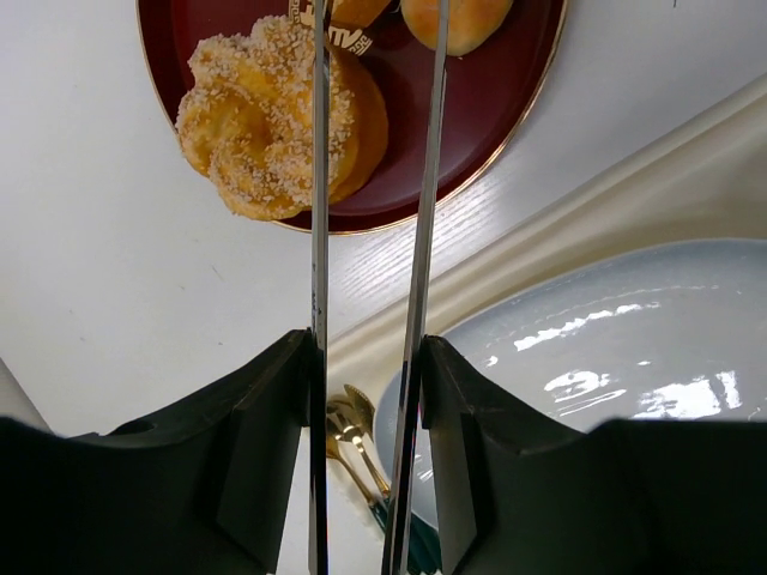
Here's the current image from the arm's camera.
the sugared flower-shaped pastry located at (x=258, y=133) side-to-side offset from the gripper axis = 7.5 cm to the left
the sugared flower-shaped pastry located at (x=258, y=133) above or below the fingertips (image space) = above
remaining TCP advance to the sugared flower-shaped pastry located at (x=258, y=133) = 18.5 cm
